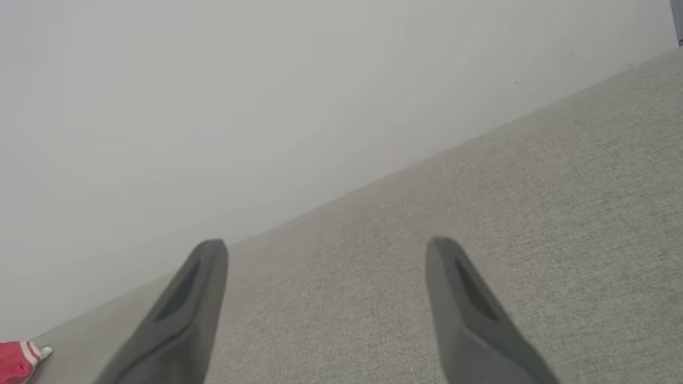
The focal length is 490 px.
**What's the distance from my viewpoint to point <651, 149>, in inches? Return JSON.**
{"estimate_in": 11.8}

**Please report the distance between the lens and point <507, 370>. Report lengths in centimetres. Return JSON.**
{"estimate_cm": 7.9}

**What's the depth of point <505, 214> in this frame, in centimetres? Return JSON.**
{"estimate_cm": 31.6}

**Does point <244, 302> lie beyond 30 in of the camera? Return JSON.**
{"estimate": false}

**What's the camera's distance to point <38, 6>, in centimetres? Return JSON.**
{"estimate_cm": 49.7}

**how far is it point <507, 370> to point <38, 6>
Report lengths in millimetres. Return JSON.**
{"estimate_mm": 591}

